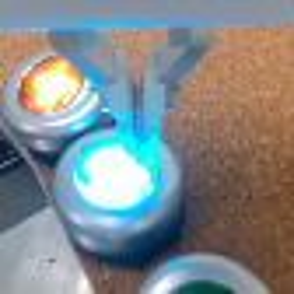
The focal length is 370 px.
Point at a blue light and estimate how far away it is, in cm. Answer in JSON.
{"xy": [106, 176], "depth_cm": 16.7}
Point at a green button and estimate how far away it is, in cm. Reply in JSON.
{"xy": [201, 285], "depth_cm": 15.0}
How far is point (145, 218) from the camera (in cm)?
16.9
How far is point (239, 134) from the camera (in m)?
0.231
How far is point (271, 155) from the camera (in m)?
0.221
